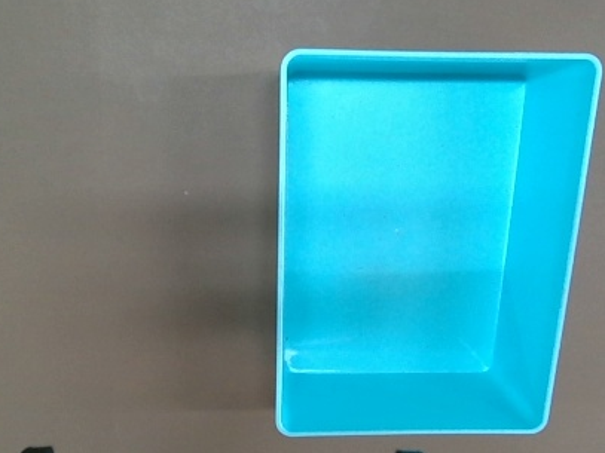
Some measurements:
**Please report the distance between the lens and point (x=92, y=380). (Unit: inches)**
22.5

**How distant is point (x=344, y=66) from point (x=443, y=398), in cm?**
32.2

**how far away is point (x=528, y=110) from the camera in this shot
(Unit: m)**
0.542

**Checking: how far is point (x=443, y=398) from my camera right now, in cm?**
55.3

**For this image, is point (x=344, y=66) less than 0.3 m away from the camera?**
no

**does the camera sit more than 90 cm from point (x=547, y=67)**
no

